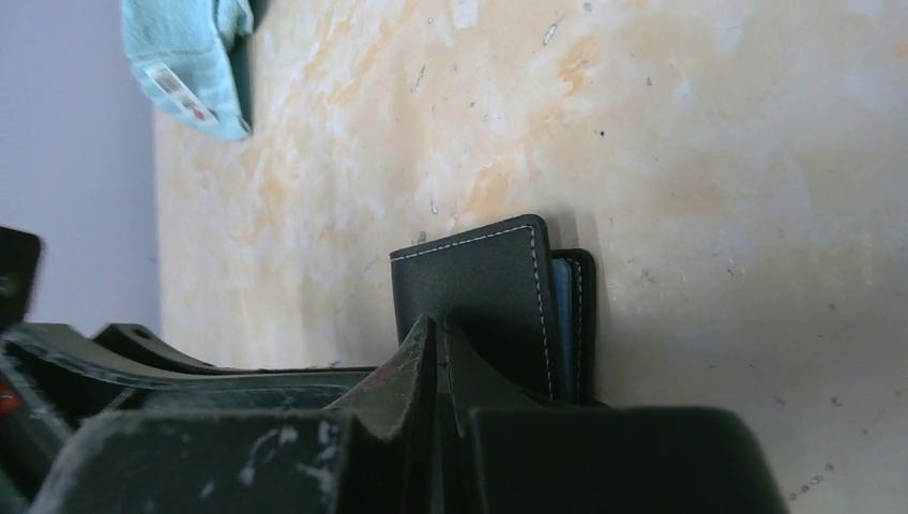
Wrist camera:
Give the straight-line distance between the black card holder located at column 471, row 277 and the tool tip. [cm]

The fingertips are 2 centimetres from the black card holder located at column 471, row 277.

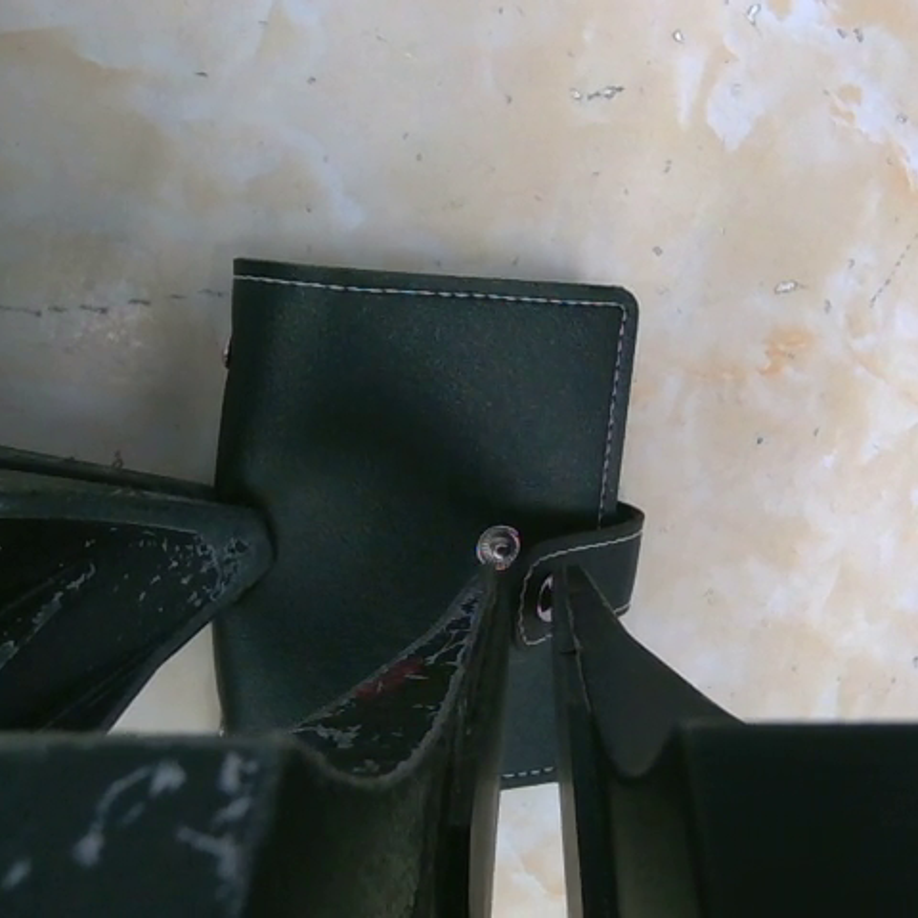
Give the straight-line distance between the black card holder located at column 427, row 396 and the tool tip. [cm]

The fingertips are 4 centimetres from the black card holder located at column 427, row 396.

